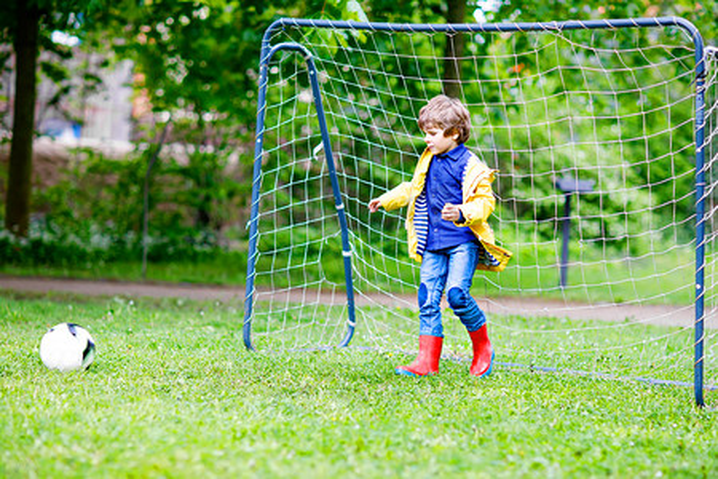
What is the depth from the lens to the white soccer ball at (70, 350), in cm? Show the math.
Opposite edges: (39, 348), (95, 348)
Actual span across the view ≈ 30.3 cm
Span in pixels = 95 - 39 = 56 px
Focal length ≈ 1570 px
Distance from the camera = focal length · actual span / span in pixels = 1570 · 30.3 / 56 = 849.5 cm
